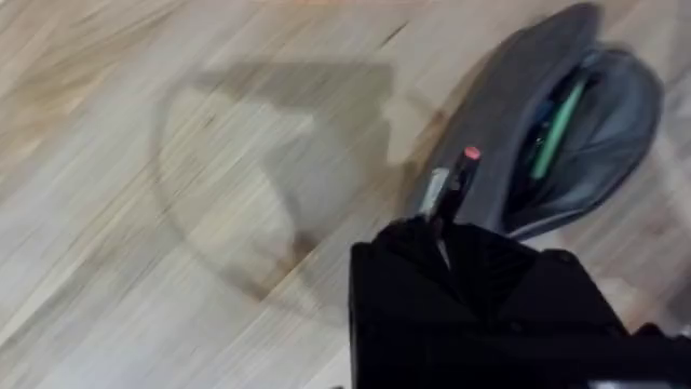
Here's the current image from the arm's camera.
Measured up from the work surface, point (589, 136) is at 49 millimeters.
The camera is 357 millimeters above the work surface.
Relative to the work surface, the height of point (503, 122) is 82 millimeters.
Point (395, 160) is 0 millimeters above the work surface.
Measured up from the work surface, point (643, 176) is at 0 millimeters.
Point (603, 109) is 46 millimeters above the work surface.
